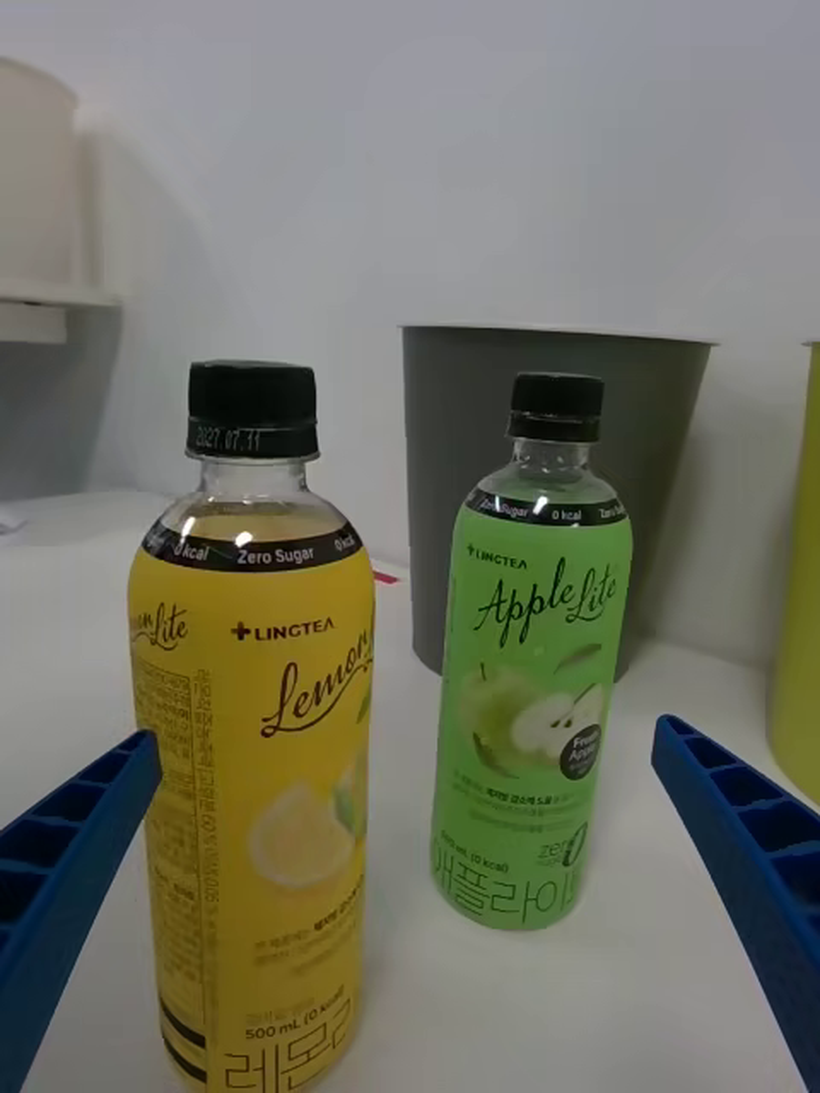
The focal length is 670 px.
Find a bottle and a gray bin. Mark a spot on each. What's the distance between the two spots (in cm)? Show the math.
Bottle: at (538, 574), depth ≈ 21.3 cm
Gray bin: at (456, 397), depth ≈ 39.0 cm
Difference in the image plane ≈ 9.7 cm
Depth difference = 39.0 − 21.3 = 17.7 cm
Straight-line distance = √(difference in the image plane² + depth difference²) = √(9.7² + 17.7²) = 20.2 cm
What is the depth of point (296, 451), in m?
0.164
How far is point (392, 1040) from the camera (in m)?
0.213
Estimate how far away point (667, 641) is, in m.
0.532
